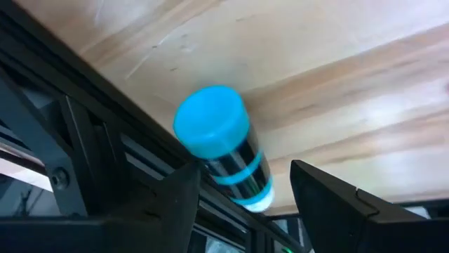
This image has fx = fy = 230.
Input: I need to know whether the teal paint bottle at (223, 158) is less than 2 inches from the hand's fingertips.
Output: yes
